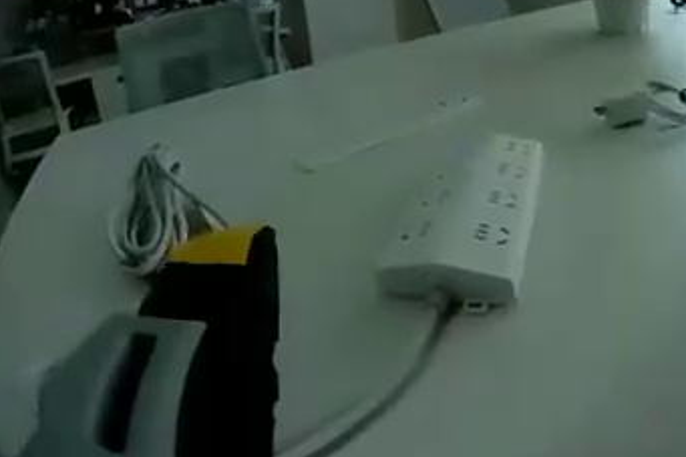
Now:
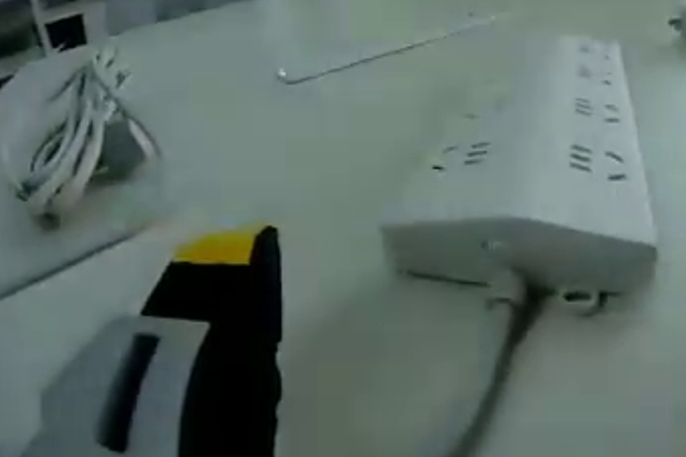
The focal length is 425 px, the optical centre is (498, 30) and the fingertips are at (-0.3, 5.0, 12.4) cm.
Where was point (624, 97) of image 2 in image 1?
[530, 185]
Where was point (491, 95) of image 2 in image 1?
[439, 187]
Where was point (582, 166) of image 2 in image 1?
[481, 236]
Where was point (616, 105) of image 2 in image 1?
[517, 194]
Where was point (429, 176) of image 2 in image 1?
[399, 242]
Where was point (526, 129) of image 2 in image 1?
[454, 213]
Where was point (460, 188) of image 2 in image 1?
[412, 248]
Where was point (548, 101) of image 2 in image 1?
[472, 193]
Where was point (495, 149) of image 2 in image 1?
[434, 226]
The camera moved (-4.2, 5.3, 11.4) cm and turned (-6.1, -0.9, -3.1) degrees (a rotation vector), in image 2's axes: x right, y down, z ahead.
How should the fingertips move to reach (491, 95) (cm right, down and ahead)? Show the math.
Same point in image 1: (439, 187)
Lens distortion: too large to triangulate
Depth by eye: about 20.2 cm
Right of the camera = (x - centre x) * depth / focal length = (491 - 498) * 20.2 / 425 = -0.3 cm
Down from the camera = (y - centre y) * depth / focal length = (95 - 30) * 20.2 / 425 = 3.1 cm
From the fingertips = (right, down, depth) - fingertips = (-0.3, 3.1, 20.2) - (-0.3, 5.0, 12.4) = (0.0, -1.9, 7.8) cm
Between the fingers? no
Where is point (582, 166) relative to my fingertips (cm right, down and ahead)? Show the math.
Same point in image 1: (481, 236)
Lens distortion: too large to triangulate
Depth by eye: about 14.3 cm
Right of the camera: about 3.0 cm
Down from the camera: about 4.8 cm
From the fingertips = (right, down, depth) - fingertips = (3.0, 4.8, 14.3) - (-0.3, 5.0, 12.4) = (3.3, -0.2, 1.9) cm
Between the fingers? no
